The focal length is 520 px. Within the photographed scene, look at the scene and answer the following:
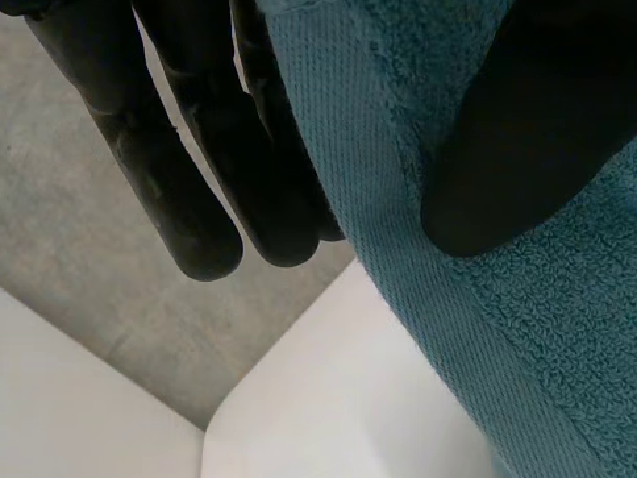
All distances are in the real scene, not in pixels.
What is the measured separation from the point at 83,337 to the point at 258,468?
0.275 m

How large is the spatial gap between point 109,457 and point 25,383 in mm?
97

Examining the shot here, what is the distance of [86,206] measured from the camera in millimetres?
557

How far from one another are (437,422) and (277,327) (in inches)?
13.49

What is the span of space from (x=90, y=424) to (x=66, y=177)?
9.91 inches

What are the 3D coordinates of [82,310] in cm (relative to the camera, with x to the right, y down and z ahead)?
(-25.8, 7.9, 57.4)

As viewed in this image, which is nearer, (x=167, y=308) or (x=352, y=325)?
(x=352, y=325)

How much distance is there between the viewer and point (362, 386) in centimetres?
38.5

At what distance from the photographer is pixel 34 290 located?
563mm

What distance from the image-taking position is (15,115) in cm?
53.2

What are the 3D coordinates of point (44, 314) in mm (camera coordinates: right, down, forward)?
(-297, 82, 568)

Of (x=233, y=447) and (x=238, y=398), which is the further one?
(x=238, y=398)

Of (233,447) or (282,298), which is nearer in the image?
(233,447)

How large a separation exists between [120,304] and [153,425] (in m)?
0.138

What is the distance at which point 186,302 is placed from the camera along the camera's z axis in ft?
1.937

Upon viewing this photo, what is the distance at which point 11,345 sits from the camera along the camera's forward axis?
0.480 metres

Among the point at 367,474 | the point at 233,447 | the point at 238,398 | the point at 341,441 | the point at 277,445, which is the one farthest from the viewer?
the point at 238,398

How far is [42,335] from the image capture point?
1.736 feet

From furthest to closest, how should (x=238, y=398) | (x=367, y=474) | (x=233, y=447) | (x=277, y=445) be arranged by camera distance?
(x=238, y=398)
(x=233, y=447)
(x=277, y=445)
(x=367, y=474)

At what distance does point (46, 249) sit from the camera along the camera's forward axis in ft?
1.830

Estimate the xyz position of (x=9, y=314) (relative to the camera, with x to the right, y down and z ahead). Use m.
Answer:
(-0.304, 0.075, 0.519)

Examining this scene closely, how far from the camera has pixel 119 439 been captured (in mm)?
476

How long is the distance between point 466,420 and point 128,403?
15.42 inches
